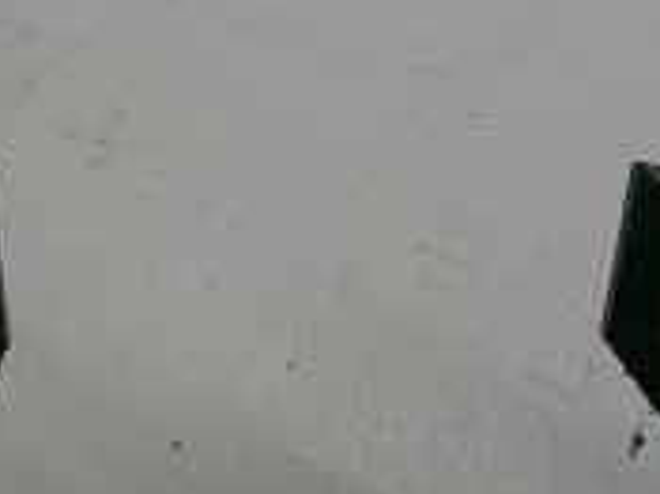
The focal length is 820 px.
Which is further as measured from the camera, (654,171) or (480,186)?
(480,186)

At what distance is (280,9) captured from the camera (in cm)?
26.0

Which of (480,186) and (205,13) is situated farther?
(205,13)

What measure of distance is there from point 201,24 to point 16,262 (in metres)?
0.108

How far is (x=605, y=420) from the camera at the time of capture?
15.6cm

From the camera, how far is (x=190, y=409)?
154 millimetres

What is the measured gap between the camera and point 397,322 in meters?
0.170

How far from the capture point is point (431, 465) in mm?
147

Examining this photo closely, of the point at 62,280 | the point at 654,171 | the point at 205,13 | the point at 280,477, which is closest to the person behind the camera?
the point at 654,171

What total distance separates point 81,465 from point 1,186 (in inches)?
3.36

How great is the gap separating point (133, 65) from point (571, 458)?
0.528 feet

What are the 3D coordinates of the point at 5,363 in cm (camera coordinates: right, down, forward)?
(-6.6, 2.4, 16.0)

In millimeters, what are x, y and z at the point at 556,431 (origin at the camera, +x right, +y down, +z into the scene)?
(40, 34, 153)

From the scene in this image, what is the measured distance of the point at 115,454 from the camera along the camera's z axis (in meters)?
0.146

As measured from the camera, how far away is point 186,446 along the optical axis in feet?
0.485

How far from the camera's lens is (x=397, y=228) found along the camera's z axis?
19.0 cm

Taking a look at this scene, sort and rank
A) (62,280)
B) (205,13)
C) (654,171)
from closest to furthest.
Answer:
1. (654,171)
2. (62,280)
3. (205,13)

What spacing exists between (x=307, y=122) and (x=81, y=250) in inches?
2.77

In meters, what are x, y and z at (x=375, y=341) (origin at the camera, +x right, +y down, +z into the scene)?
(0.009, 0.019, 0.167)

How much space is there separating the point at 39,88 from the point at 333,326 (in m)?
0.120

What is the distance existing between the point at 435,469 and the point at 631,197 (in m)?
0.062

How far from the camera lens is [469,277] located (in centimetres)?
18.0

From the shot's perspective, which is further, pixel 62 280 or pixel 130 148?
pixel 130 148
